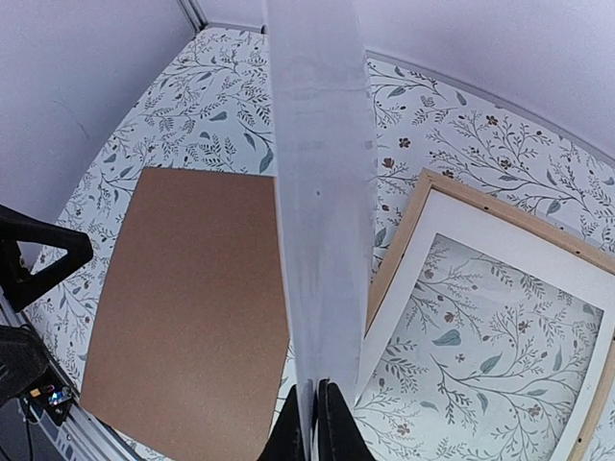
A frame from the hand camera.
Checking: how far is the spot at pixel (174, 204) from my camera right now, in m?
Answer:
0.452 m
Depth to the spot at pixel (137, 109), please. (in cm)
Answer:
54.6 cm
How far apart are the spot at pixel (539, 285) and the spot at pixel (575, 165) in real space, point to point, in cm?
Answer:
20.0 cm
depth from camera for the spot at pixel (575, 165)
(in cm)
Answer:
36.7 cm
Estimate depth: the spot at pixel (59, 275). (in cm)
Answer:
14.7 cm
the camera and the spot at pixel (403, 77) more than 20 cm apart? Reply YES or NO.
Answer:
YES
